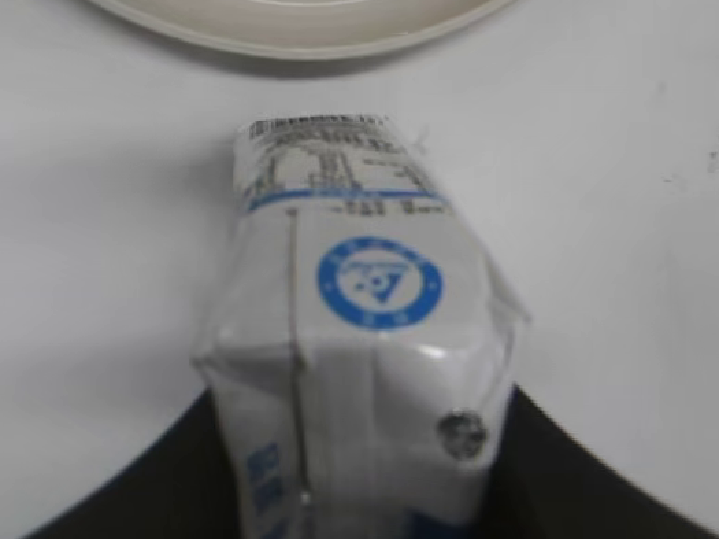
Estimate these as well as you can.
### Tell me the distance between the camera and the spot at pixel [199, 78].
7.8in, roughly.

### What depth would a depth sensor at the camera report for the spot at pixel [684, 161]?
That's 8.4in.

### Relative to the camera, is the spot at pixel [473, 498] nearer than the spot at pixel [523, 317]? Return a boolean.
True

